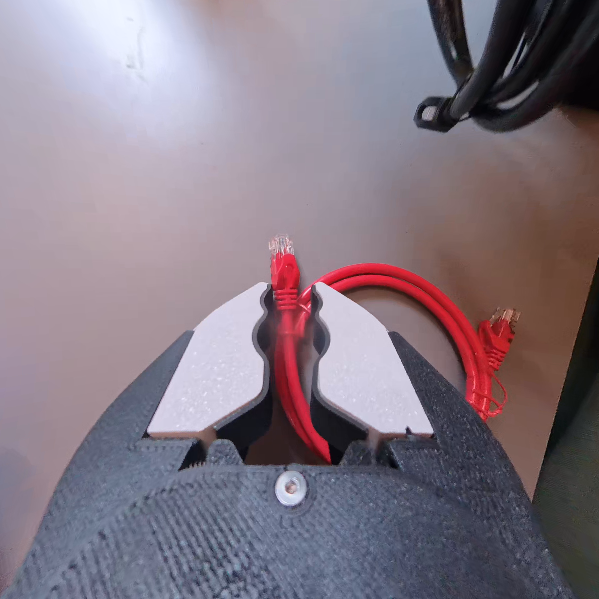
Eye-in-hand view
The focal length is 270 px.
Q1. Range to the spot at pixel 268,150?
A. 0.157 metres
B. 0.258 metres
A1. A.

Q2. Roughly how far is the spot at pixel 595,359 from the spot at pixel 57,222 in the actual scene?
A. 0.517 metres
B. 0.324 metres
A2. B.

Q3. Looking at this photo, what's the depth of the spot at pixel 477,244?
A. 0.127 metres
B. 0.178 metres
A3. B.

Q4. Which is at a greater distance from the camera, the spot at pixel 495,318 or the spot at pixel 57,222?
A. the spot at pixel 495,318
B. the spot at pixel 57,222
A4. A.

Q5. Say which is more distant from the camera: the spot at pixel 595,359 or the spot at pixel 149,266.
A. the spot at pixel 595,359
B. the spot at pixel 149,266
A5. A.

